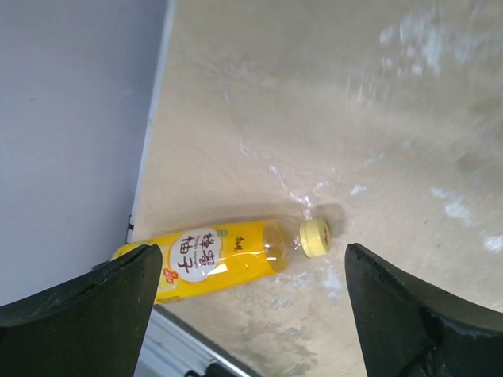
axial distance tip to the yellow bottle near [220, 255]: 7.1 cm.
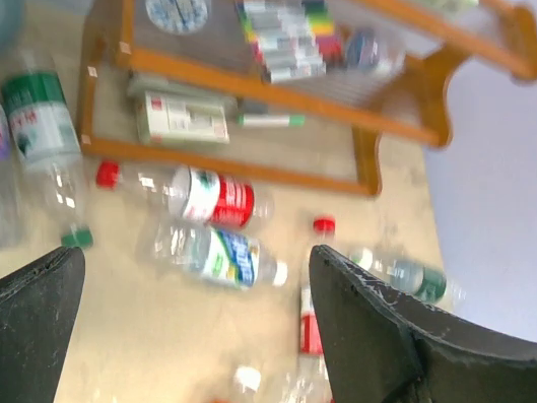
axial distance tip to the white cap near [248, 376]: 9.7 cm.
